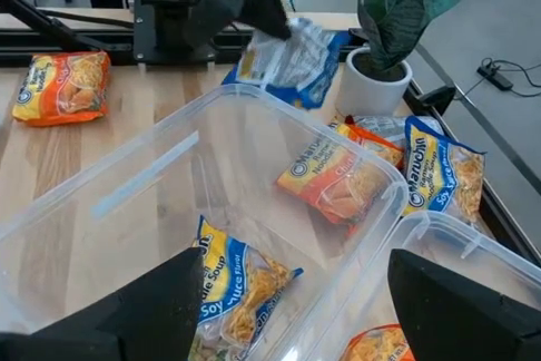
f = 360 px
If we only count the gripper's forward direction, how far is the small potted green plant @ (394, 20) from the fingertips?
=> 38.5 centimeters
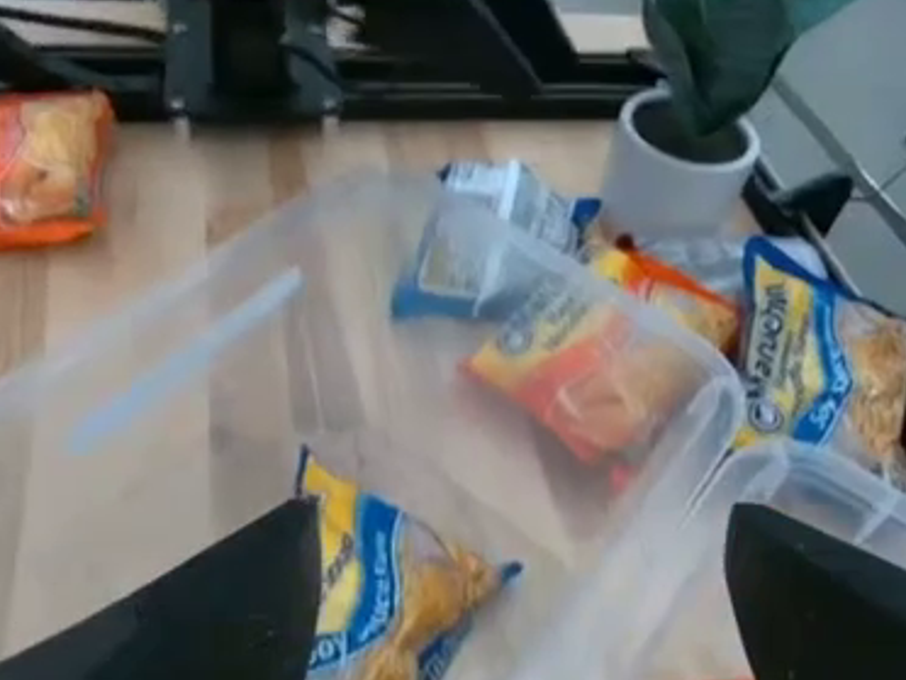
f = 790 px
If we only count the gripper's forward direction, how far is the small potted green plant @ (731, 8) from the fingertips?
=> 38.4 centimeters
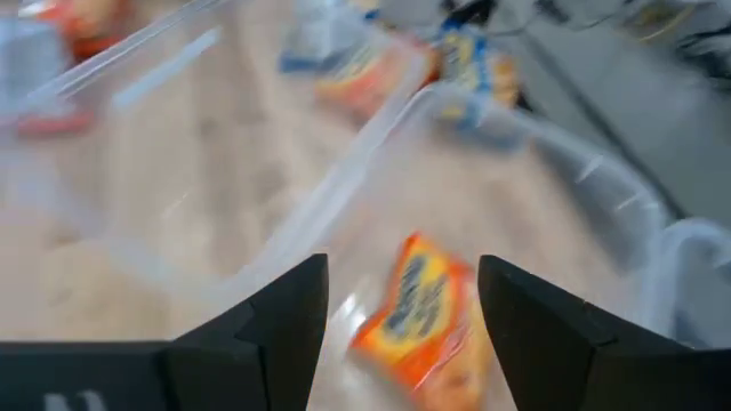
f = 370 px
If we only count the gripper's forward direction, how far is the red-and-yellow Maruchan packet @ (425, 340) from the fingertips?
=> 13.6 centimeters
